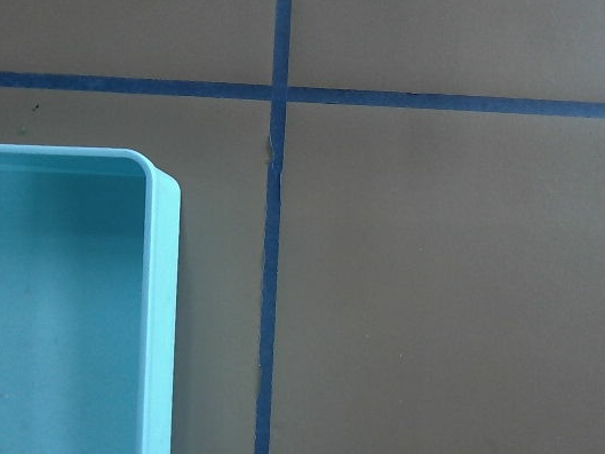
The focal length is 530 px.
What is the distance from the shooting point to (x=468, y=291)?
0.368m

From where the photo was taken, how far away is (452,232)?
1.199 feet

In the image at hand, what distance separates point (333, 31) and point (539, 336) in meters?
0.256

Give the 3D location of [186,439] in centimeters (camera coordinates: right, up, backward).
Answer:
(-8.0, -14.7, -37.0)

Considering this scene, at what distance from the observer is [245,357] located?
0.368 meters

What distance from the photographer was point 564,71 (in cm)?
36.1

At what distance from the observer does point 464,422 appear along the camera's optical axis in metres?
0.373

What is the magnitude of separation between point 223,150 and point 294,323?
0.128m

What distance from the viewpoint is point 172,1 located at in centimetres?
35.4

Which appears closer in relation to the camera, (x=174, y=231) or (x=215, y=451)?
(x=174, y=231)

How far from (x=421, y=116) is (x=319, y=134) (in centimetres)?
7.1

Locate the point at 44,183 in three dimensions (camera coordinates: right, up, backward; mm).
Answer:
(-174, 29, -356)

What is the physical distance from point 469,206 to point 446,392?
131 millimetres

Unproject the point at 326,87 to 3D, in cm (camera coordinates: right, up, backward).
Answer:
(1.6, 9.5, -35.9)

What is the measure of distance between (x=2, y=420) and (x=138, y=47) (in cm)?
26.9

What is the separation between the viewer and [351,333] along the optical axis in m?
0.368

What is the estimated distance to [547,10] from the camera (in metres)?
0.359

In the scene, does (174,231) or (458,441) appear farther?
(458,441)

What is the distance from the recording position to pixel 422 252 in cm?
36.6

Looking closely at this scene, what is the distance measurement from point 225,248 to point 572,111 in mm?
258
